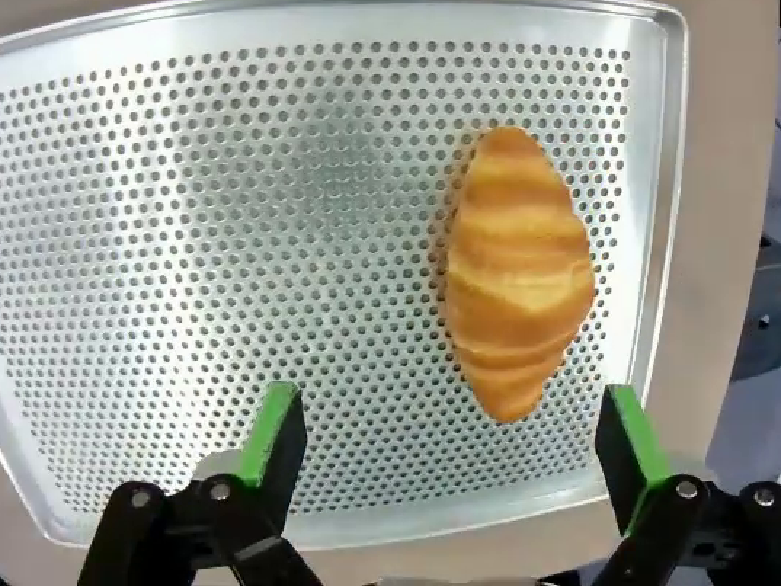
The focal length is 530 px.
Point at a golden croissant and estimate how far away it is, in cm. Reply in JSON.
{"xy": [518, 262], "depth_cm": 21.2}
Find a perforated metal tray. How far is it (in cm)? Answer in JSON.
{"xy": [224, 172], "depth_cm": 21.8}
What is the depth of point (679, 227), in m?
0.28
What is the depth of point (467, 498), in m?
0.31
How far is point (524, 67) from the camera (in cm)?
23.1
